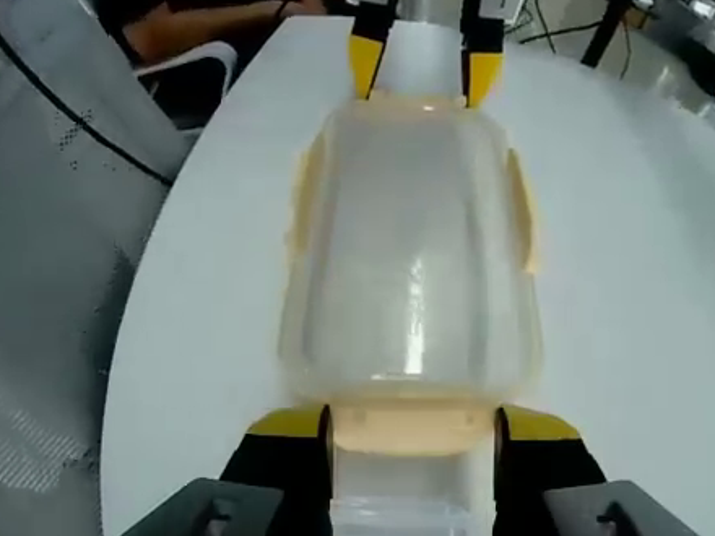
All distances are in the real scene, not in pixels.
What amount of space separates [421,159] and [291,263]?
10.5cm

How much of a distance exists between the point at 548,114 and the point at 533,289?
8.65 inches

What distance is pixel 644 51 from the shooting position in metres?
2.233

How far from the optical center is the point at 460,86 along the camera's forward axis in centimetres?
31.4

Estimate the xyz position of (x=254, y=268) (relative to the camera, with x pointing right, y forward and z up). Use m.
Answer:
(-0.069, 0.223, -0.001)

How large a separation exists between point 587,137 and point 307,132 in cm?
28.9

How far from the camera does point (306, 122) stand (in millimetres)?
284

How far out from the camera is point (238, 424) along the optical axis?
180 millimetres

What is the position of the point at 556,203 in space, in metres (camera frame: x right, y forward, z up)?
(0.164, 0.248, 0.053)

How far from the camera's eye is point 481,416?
4.40 inches

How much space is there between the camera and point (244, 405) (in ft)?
0.606

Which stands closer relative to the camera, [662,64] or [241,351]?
[241,351]

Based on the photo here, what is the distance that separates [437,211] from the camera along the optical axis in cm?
16.2

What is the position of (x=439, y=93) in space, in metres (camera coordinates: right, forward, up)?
(0.078, 0.306, 0.176)

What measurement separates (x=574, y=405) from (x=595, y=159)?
0.245 m

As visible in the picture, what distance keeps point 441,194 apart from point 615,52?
3498mm

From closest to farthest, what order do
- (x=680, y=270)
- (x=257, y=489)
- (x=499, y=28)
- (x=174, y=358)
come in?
(x=257, y=489), (x=499, y=28), (x=174, y=358), (x=680, y=270)

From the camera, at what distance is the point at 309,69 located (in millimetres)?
325

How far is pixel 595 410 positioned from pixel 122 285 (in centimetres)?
36.9

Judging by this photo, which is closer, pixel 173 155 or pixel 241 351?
pixel 241 351

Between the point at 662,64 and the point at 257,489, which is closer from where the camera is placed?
the point at 257,489

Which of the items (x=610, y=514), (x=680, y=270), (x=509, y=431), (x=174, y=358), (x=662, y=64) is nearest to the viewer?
(x=610, y=514)

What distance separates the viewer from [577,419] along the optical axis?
0.173 metres
